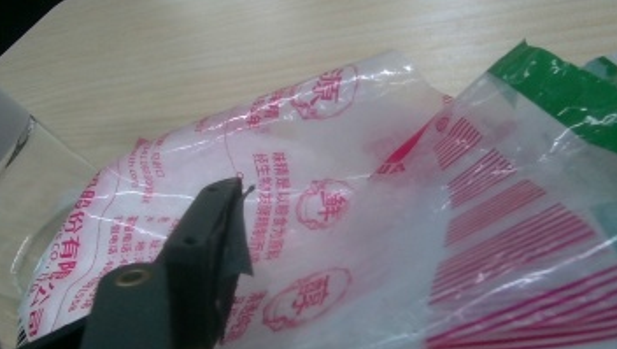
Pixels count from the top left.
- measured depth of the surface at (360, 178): 177 millimetres
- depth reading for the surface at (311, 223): 161 millimetres
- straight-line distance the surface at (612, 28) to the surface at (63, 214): 247 millimetres
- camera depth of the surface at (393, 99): 186 millimetres
